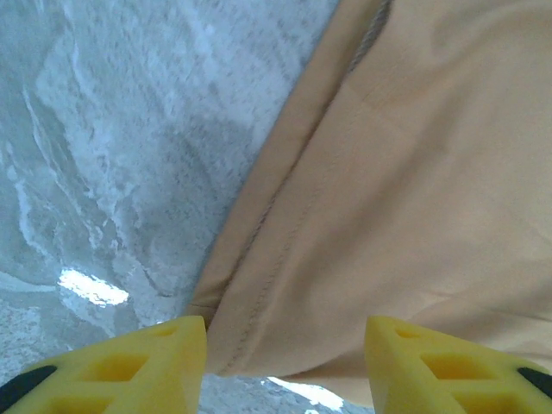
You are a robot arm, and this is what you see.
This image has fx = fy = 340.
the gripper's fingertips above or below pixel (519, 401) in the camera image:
above
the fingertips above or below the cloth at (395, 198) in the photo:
below
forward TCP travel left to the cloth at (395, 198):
2 inches
